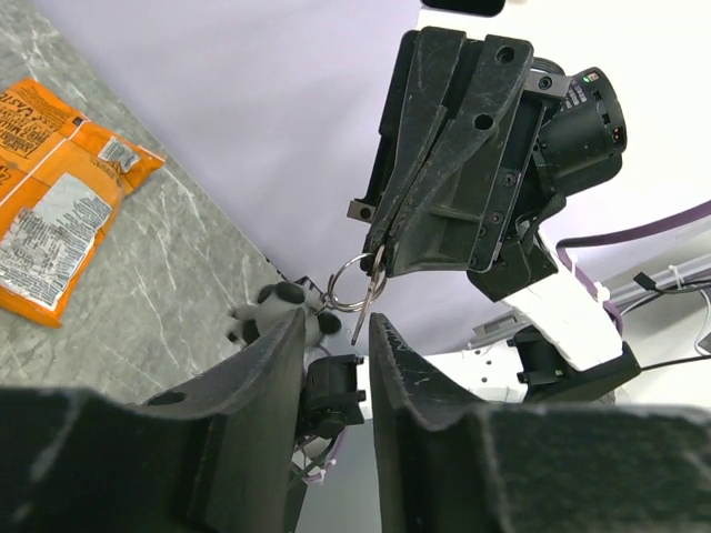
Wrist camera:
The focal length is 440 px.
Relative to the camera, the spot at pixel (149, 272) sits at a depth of 54.2 centimetres.
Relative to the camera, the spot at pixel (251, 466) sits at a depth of 7.4 centimetres.
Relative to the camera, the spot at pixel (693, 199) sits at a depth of 64.1 centimetres.
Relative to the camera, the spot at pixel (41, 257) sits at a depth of 40.9 centimetres.
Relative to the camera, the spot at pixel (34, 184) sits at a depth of 43.1 centimetres.
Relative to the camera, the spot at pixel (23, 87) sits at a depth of 49.0 centimetres.
